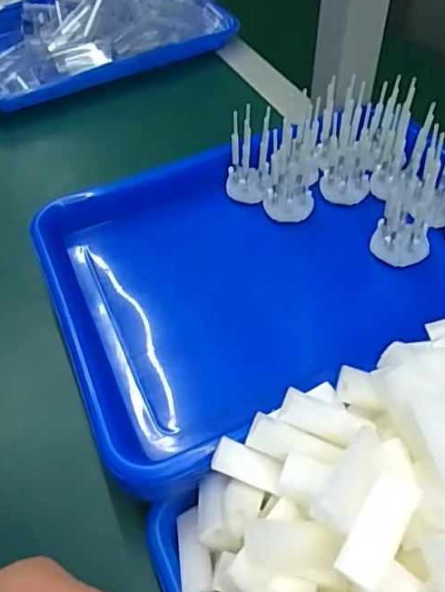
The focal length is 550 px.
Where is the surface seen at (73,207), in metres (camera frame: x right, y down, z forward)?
(-0.121, -0.072, 0.432)

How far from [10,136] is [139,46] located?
7.65 inches

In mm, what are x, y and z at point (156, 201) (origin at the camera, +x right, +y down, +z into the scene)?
(-56, -80, 454)

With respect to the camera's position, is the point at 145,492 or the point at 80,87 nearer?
the point at 145,492

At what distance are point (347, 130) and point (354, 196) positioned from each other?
0.054m

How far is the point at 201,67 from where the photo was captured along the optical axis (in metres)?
0.689

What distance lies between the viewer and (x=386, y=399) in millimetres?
270

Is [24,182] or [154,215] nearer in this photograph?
[154,215]

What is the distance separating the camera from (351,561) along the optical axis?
0.223 metres

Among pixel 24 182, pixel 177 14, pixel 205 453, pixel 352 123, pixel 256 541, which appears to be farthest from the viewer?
pixel 177 14

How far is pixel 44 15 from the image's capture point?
739 millimetres

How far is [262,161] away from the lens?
445mm

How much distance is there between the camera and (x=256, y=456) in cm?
27.7

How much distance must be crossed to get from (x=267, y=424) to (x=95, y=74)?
534 mm

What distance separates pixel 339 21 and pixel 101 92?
0.305 metres

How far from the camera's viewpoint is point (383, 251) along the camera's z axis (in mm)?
401

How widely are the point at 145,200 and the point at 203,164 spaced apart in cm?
5.7

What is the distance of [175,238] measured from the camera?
470mm

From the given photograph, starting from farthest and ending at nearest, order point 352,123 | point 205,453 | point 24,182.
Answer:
point 24,182 > point 352,123 > point 205,453

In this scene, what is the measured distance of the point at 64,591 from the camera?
0.205 m

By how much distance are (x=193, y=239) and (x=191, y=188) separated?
0.143 ft

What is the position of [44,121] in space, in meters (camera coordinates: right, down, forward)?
(-0.212, -0.209, 0.633)

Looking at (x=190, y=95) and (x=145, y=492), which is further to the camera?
(x=190, y=95)
